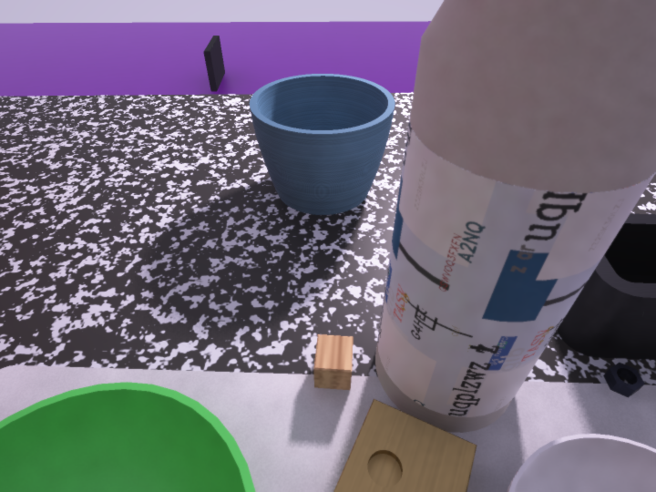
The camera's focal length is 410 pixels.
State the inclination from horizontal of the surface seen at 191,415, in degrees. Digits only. 68
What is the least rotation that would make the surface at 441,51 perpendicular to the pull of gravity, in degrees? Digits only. 64
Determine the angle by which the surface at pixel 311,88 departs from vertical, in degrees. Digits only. 4
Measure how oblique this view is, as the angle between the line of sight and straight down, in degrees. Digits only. 48
